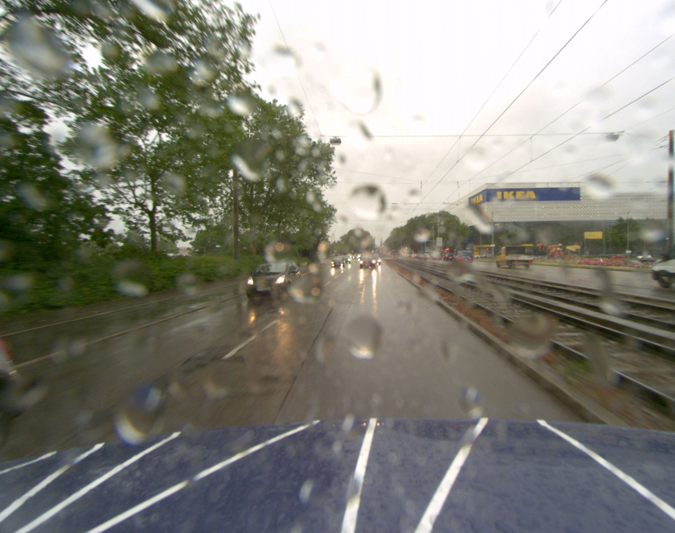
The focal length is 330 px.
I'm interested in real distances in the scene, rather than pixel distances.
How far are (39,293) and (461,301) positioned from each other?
41.6ft

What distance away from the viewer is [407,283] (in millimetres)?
17046

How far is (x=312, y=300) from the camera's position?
40.3ft

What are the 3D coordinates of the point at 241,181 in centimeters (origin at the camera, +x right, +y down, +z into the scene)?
(-841, -777, 3074)

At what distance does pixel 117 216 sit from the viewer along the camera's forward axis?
1636cm

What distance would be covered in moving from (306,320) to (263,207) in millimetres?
26874

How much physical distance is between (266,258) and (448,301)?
2466cm

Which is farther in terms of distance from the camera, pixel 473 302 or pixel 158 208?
pixel 158 208

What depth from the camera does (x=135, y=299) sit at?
1439 centimetres

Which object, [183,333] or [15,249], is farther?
[15,249]

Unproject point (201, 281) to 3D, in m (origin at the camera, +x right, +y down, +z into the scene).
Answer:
(-7.55, 0.85, 19.75)

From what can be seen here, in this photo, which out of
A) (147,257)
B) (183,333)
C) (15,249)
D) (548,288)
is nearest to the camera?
(183,333)

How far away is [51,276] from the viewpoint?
39.7 feet

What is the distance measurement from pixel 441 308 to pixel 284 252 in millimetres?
39745

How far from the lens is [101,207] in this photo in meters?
19.5

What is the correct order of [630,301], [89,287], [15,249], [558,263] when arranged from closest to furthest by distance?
[630,301], [15,249], [89,287], [558,263]

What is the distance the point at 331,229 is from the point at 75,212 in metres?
47.7

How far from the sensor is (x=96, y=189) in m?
16.2

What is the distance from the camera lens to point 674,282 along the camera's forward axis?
12.9 meters

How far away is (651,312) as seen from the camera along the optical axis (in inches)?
313

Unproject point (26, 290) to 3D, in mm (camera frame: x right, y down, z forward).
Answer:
(-8530, 658, 10227)

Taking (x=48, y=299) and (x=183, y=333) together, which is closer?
(x=183, y=333)

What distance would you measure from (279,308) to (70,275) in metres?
7.07
